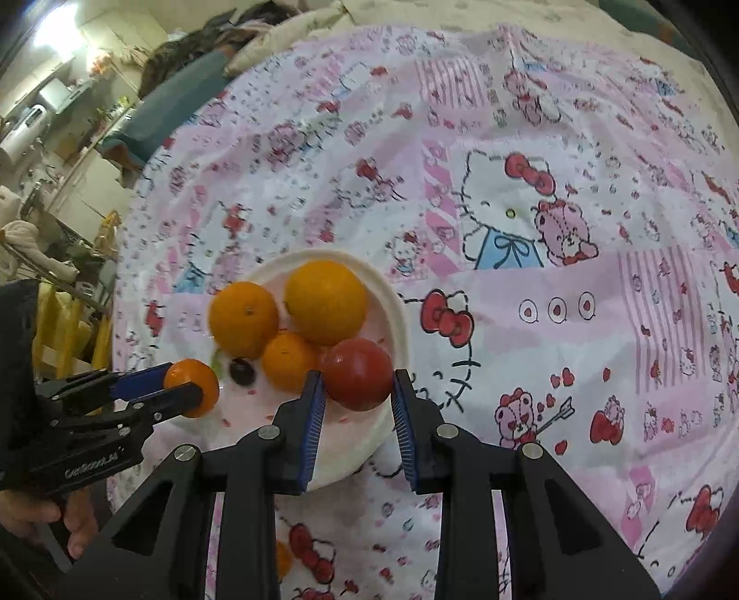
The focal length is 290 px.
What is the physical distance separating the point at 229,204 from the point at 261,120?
0.506 feet

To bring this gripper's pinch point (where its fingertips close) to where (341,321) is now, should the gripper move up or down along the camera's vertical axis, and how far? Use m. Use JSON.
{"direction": "up", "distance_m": 0.027}

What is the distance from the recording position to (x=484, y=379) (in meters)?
0.160

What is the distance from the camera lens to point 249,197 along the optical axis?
1.055 ft

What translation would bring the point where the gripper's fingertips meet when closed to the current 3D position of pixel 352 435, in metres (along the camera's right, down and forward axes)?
(-0.005, 0.049, 0.047)

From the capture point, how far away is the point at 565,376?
0.136 m

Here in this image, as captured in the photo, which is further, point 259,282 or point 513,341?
point 259,282

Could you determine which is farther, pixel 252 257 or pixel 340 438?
pixel 252 257

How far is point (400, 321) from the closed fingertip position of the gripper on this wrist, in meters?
0.068

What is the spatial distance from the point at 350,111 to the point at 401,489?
0.410 m

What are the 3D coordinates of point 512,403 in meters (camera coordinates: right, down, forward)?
(0.092, 0.057, 0.145)

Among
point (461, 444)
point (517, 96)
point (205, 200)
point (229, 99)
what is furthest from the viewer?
point (229, 99)

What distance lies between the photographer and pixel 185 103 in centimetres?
39.6

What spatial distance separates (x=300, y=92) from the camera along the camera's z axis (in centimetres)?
34.4

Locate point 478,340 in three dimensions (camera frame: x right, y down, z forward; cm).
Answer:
(7.7, 2.2, 17.1)

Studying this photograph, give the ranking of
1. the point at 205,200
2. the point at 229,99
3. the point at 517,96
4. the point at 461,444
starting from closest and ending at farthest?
the point at 461,444 < the point at 517,96 < the point at 205,200 < the point at 229,99

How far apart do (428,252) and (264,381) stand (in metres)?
0.173

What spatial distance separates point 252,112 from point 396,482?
1.841ft

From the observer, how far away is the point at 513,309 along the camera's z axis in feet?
0.556

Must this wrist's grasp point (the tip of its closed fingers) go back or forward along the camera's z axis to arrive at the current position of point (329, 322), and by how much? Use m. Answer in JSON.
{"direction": "forward", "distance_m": 0.058}

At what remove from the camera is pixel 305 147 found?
32.8 cm

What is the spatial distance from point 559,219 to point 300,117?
1.125 feet

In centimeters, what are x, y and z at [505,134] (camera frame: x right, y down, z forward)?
(15.1, -17.8, 22.5)

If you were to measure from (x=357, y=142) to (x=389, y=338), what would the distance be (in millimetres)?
227

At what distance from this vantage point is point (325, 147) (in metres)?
0.311

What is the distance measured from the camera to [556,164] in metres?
0.190

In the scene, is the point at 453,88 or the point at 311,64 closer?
the point at 453,88
